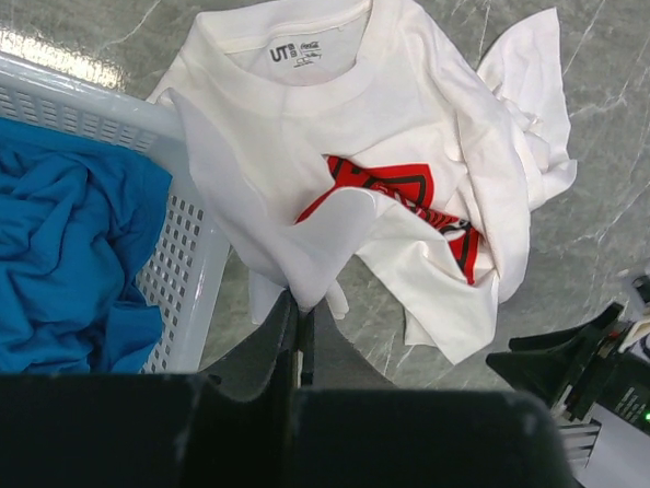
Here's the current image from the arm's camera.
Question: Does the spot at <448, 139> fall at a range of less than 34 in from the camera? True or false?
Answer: True

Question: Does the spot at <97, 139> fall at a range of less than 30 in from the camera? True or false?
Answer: True

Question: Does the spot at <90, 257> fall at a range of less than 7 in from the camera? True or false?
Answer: False

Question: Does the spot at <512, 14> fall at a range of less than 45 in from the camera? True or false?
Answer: True

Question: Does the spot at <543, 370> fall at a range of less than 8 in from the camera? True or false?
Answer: False

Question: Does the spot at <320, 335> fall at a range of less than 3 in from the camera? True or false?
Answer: False

